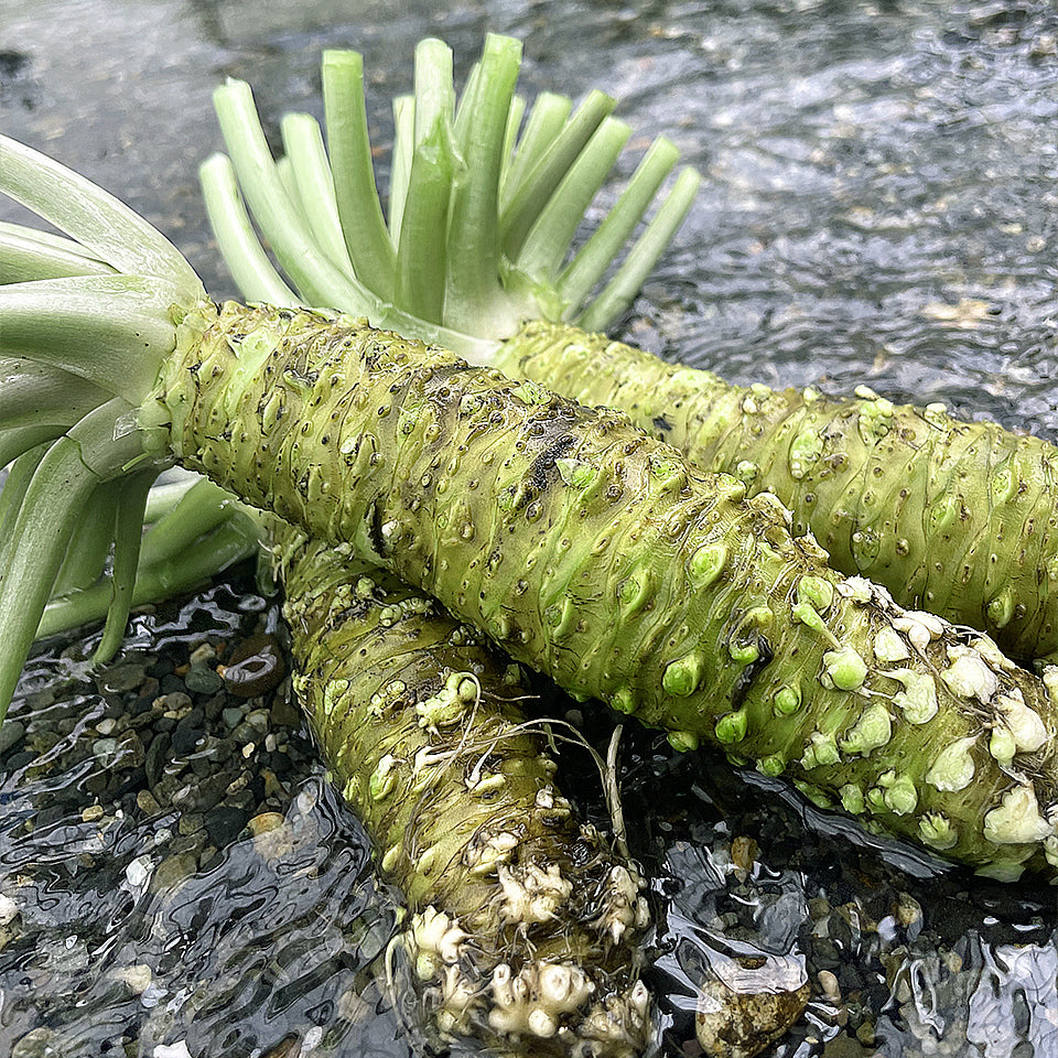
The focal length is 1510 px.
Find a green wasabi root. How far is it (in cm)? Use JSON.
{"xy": [467, 816], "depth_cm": 25.6}
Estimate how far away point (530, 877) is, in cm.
24.6
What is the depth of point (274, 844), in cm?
28.7
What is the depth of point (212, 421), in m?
0.287
